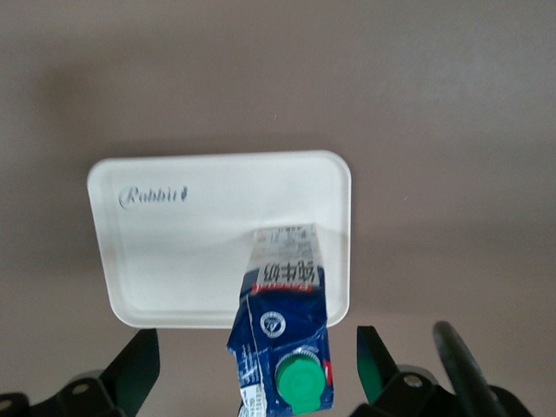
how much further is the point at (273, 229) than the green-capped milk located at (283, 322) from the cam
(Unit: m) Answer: ~0.180 metres
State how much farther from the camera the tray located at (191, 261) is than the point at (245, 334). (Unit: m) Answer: ~0.203 metres
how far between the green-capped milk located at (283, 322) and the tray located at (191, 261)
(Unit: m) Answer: ~0.230 metres
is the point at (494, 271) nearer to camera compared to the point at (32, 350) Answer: Yes
